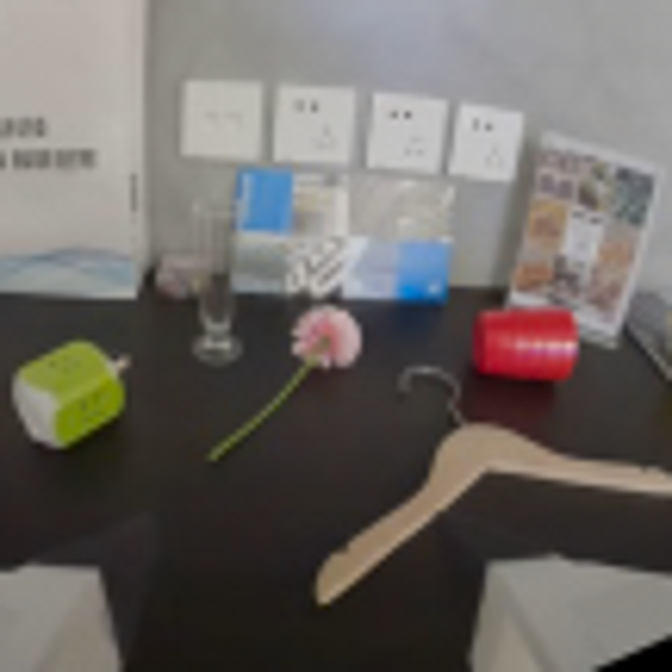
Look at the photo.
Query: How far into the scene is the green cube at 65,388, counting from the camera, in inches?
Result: 13.6 inches.
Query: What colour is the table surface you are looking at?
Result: The table surface is black.
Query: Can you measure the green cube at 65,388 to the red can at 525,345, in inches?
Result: 15.1 inches.
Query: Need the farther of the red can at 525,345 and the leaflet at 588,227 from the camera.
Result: The leaflet.
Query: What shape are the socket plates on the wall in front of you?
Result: Roughly square.
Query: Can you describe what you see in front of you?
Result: I see a dark table against a grey wall with sockets, holding a green and white plug adapter, a clear glass, a pink flower, a red cup-like object, a wooden clothes hanger and some printed displays.
